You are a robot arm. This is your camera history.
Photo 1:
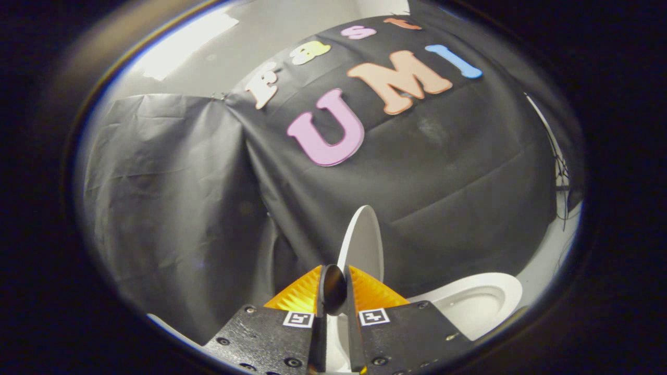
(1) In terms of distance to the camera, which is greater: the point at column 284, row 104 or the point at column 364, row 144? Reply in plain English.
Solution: Looks like the point at column 284, row 104.
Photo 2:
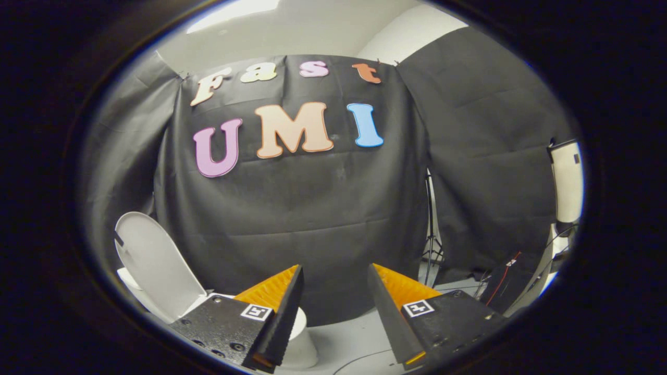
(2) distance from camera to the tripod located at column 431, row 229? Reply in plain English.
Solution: 1.014m from the camera.
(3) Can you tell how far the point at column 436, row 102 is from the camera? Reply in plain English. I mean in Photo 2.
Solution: Approximately 0.908m.
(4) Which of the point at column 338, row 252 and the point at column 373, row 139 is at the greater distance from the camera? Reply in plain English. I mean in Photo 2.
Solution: The point at column 373, row 139 is further away.
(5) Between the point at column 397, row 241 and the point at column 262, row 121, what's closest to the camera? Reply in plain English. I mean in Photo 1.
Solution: Going with the point at column 397, row 241.
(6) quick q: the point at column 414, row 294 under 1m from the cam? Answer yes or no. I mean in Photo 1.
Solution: yes
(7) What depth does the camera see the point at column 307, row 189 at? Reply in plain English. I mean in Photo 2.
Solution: The depth is 0.712m.
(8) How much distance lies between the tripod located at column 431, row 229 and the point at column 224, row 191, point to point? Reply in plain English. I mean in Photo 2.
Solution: About 1.255m, straight-line.
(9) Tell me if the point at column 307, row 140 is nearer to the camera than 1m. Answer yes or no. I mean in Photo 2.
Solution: yes
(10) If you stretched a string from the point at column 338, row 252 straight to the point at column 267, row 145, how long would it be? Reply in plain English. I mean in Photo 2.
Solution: I'd say 0.641m.
